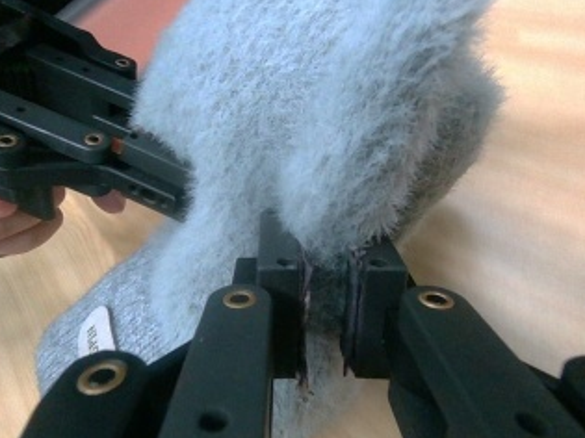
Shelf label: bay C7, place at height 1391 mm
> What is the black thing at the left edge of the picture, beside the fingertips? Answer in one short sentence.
It is part of another black mechanical gripper.
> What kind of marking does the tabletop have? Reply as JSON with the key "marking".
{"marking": "wood grain"}
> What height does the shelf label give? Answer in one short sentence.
The label gives a height of 1391 mm.
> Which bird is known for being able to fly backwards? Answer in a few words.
The hummingbird
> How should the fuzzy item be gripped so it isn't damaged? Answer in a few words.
Gently, without pulling the fibres
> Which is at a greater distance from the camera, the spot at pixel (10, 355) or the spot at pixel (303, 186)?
The spot at pixel (10, 355).
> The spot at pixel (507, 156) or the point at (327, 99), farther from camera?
The spot at pixel (507, 156).
